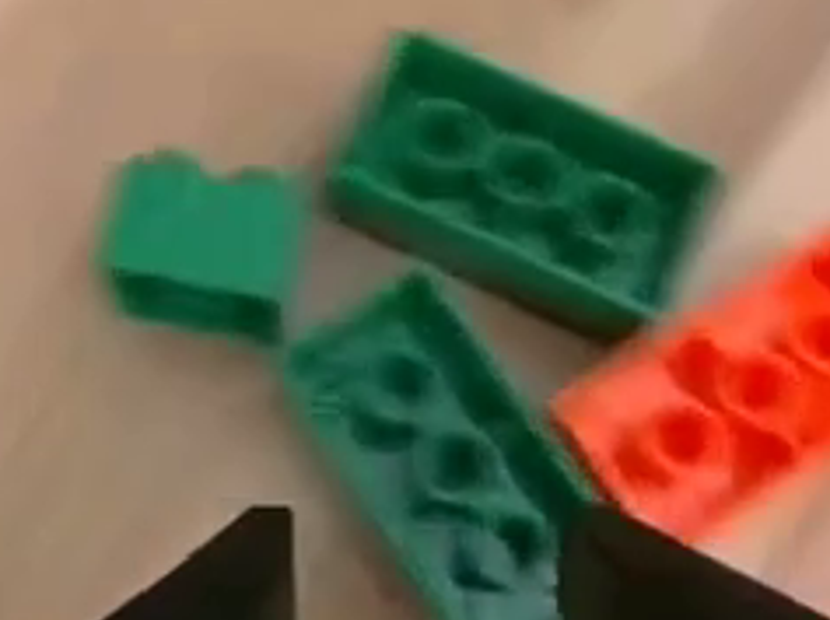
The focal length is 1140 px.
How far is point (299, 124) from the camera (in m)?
0.23
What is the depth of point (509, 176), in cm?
20.9
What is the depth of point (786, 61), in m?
0.23
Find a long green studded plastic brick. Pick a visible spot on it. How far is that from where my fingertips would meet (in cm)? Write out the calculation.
Where the fingertips would meet: pixel (433, 546), depth ≈ 10.9 cm
Long green studded plastic brick: pixel (439, 474), depth ≈ 19.4 cm
Forward = object depth − fingertip depth = 19.4 − 10.9 = 8.5 cm
Right of the fingertips ≈ 0.9 cm
Down from the fingertips ≈ 0.2 cm
Distance = √(forward² + right² + down²) = √(8.5² + 0.9² + 0.2²) = 8.5 cm
